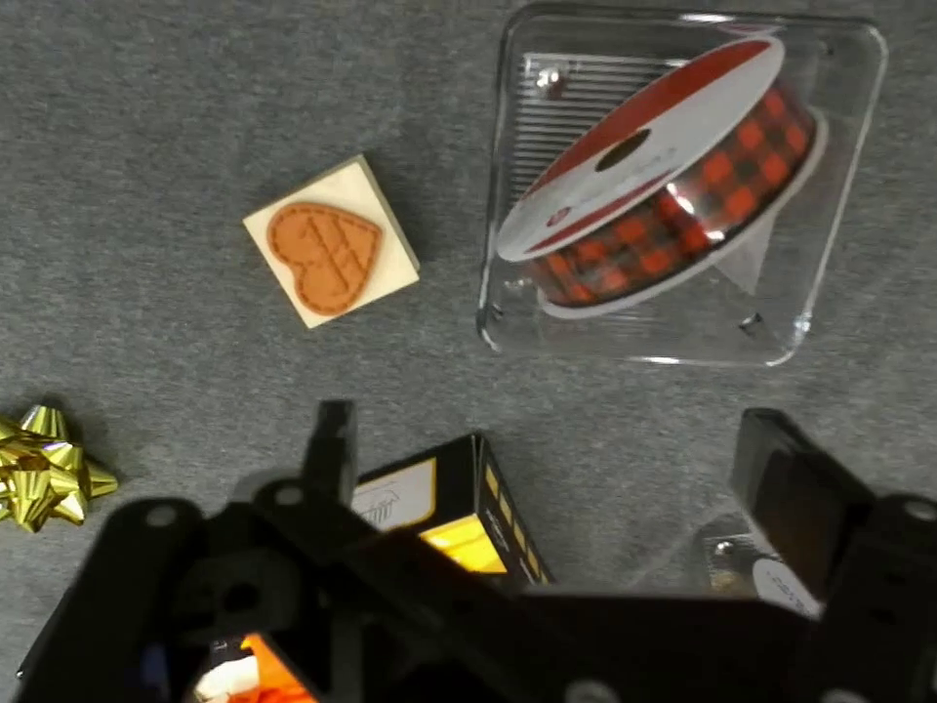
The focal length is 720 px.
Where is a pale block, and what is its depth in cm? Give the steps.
Pixel: (388, 264)
Endpoints: (275, 277), (394, 214)
Span in pixels = sqrt((394 - 275)^2 + (277 - 214)^2) = 135 px
Actual span: about 5.3 cm
Depth = focal length * actual span / span in pixels = 720 * 5.3 / 135 = 28.3 cm
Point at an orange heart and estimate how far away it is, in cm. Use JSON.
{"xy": [323, 253], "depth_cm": 27.3}
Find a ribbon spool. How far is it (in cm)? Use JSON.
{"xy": [645, 176], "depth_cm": 18.7}
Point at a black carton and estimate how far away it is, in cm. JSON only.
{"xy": [460, 497], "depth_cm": 28.9}
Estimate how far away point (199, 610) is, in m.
0.107
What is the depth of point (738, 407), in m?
0.324
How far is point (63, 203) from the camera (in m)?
0.292
